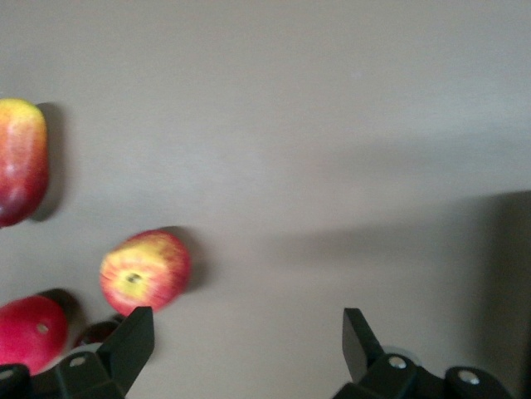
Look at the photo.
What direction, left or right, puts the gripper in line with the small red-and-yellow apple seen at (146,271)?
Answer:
Left, as far as I can tell.
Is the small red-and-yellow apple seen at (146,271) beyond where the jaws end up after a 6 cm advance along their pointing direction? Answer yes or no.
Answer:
yes
